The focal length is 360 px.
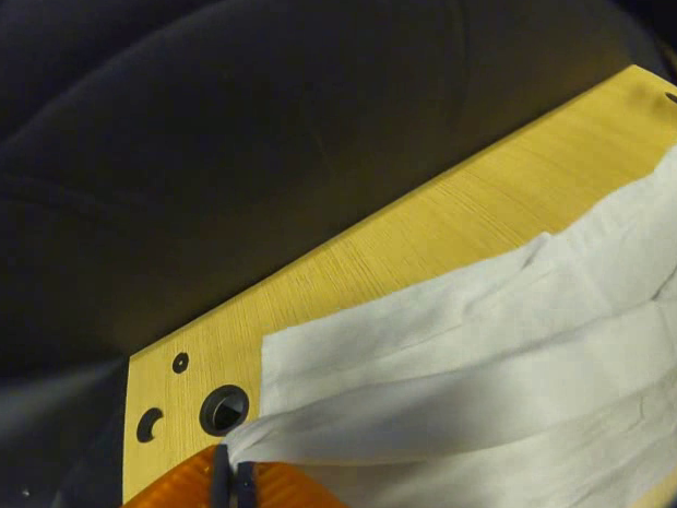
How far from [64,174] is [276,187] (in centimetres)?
15.3

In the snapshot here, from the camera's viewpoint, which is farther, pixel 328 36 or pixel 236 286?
pixel 236 286

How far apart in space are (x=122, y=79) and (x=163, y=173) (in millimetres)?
78

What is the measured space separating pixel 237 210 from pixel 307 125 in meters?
0.093

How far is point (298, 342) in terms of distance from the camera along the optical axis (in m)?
0.295

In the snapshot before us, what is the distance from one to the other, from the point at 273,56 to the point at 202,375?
32.5 centimetres

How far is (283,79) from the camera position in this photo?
0.612 feet

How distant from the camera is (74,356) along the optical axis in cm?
29.6

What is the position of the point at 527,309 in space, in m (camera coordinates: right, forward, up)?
(0.146, 0.232, -0.040)

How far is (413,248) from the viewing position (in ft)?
1.081

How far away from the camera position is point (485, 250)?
11.60 inches

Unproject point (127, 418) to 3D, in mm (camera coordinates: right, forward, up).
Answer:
(-232, 303, -216)

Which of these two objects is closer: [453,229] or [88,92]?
[88,92]

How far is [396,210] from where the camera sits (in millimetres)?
373

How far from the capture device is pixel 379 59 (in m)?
0.203

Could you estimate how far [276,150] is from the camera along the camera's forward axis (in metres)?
0.230

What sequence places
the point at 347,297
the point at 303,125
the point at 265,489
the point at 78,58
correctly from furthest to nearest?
the point at 347,297, the point at 303,125, the point at 78,58, the point at 265,489

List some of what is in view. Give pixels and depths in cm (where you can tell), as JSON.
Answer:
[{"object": "yellow wooden table", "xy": [411, 228], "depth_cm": 34.8}, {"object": "white crumpled cotton trousers", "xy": [519, 369]}]
